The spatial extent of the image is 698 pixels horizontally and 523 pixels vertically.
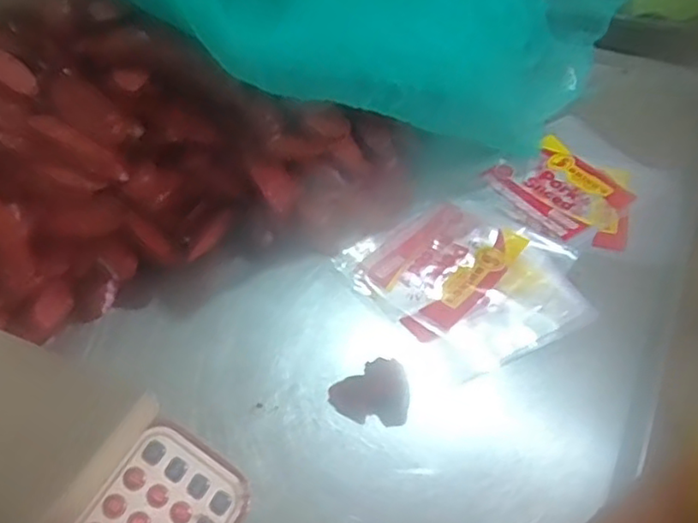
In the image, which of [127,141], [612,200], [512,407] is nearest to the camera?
[512,407]

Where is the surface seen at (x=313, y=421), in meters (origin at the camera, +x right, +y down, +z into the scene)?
(-0.029, 0.129, 0.530)

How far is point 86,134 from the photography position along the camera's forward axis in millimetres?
605

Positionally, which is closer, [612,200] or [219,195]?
[219,195]

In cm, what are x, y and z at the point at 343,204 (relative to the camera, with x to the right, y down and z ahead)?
(-0.6, -6.1, 69.7)

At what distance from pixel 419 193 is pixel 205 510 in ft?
1.440

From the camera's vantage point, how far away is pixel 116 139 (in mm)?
606

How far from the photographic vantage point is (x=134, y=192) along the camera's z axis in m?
0.612

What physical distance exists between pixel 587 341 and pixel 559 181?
233mm

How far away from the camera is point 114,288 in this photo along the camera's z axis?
628mm

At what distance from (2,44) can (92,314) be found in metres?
0.276

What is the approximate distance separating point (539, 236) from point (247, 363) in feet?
1.034

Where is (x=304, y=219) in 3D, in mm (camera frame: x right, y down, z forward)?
(-46, -43, 674)

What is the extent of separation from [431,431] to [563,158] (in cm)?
42.8

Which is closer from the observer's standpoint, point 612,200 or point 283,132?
point 283,132

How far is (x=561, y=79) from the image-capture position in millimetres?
946

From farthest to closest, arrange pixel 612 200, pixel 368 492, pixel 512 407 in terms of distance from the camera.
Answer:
pixel 612 200 > pixel 512 407 > pixel 368 492

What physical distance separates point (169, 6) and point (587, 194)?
0.569m

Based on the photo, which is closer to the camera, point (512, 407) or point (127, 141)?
point (512, 407)

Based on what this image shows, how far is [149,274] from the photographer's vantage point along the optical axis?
64.1 cm

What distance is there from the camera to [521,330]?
0.588m

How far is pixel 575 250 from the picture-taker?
0.655m

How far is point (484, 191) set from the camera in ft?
2.449
